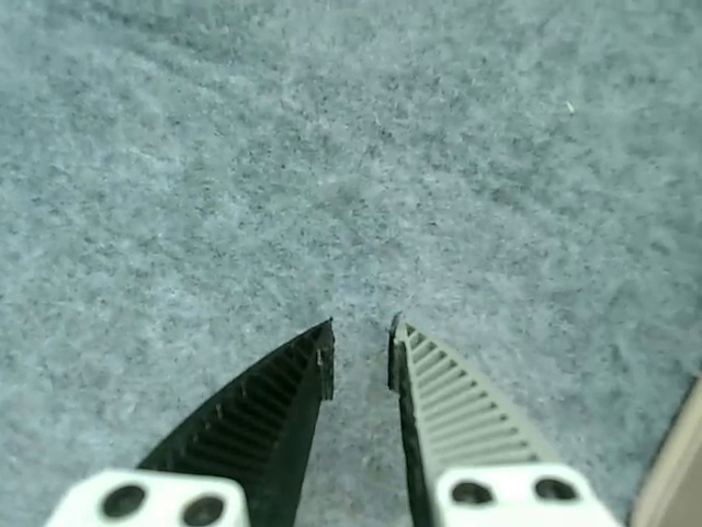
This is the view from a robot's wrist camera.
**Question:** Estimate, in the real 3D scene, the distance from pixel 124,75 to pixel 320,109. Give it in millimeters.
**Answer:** 48 millimeters

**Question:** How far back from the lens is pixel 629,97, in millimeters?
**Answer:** 120 millimeters

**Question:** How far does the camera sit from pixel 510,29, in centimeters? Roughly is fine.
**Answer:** 12 centimeters

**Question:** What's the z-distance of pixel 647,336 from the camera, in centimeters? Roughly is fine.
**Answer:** 13 centimeters

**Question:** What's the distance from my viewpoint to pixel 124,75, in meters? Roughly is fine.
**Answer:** 0.12 meters

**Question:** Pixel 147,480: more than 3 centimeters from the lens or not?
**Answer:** yes

